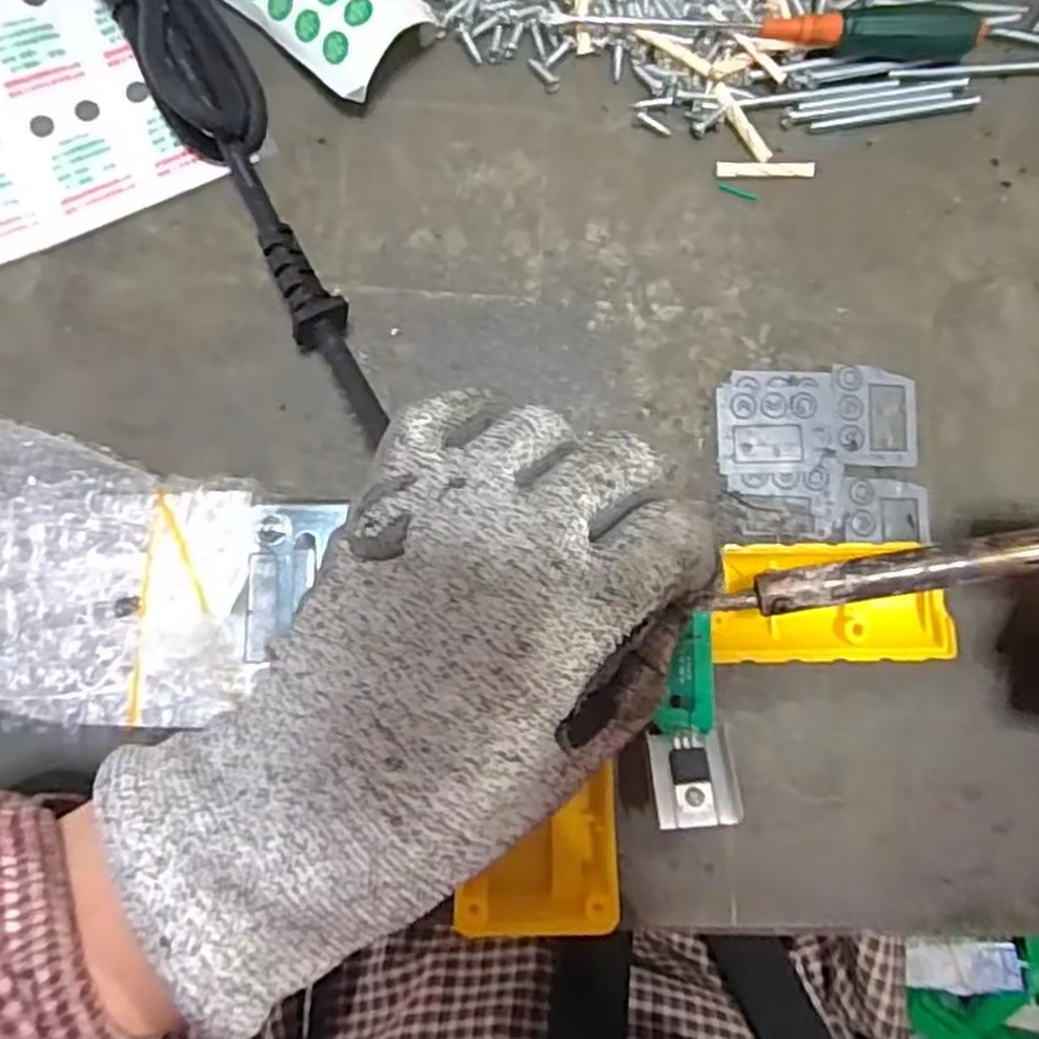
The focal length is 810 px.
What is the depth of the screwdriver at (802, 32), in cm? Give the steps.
Opposite edges: (547, 21), (989, 23)
Physical span across the view ~ 15.2 cm
Span in the image = sqrt((989 - 547)**2 + (23 - 21)**2) = 442 px
Distance = focal length * physical span / span in the image = 810 * 15.2 / 442 = 27.9 cm
